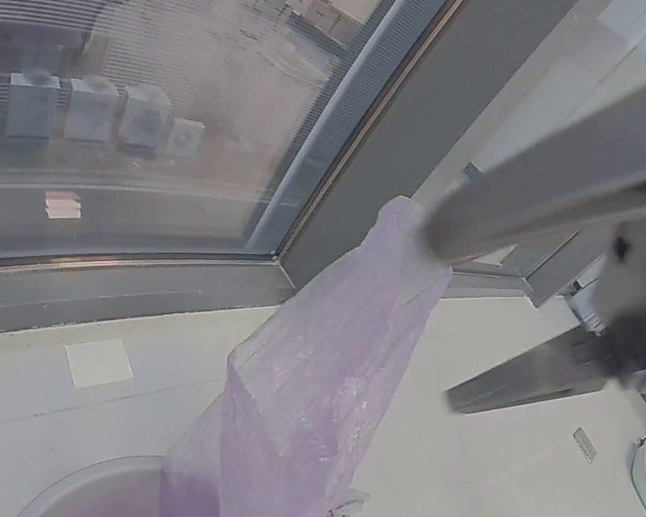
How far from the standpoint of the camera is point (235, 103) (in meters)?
0.57

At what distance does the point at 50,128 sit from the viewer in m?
0.44

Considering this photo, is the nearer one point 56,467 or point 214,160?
point 56,467

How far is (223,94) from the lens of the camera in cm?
54.7

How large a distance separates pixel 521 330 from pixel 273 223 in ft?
3.92

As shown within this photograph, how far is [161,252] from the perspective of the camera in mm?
681

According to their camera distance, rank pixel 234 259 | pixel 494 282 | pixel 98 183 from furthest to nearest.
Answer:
pixel 494 282 → pixel 234 259 → pixel 98 183

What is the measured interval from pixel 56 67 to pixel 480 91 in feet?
1.71

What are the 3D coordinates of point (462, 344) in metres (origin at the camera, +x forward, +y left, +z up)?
(1.129, -0.407, -0.236)

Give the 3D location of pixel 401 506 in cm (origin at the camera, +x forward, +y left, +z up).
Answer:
(59.8, -14.0, -41.4)

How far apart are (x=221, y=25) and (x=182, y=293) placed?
40.2cm

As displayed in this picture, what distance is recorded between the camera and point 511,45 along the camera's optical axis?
521 millimetres

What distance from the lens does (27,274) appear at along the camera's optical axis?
1.716 ft

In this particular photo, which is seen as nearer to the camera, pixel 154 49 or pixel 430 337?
pixel 154 49

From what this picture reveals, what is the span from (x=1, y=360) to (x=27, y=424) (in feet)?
0.35

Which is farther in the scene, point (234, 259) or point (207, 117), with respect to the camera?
point (234, 259)

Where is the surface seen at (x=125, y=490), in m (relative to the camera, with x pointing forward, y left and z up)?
(0.234, 0.141, -0.155)

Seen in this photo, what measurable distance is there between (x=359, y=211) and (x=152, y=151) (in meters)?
0.33

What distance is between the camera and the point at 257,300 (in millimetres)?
771

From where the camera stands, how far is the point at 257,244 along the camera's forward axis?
792 millimetres

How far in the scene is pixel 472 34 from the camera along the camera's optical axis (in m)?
0.56

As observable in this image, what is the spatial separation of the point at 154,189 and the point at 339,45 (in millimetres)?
333

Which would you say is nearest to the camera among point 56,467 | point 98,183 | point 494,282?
point 56,467
